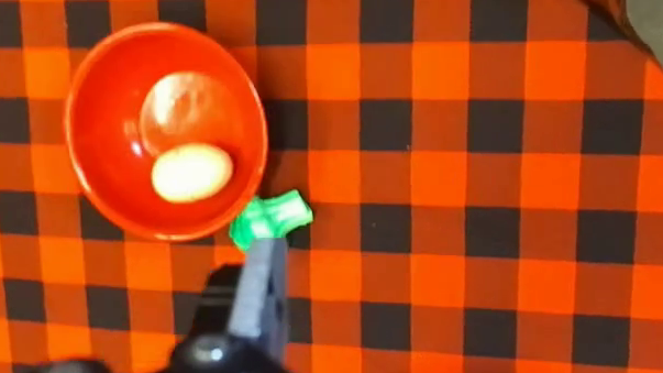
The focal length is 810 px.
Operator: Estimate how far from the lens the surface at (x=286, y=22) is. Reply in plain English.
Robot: Close to 61.9 centimetres.
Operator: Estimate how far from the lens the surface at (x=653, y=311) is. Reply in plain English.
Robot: Close to 58.2 centimetres.
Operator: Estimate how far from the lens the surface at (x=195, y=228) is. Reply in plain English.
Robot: Close to 62.3 centimetres.
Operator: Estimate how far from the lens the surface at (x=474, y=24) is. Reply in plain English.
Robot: Close to 58.0 centimetres.
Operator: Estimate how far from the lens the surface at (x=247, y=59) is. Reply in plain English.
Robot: Close to 63.3 centimetres.
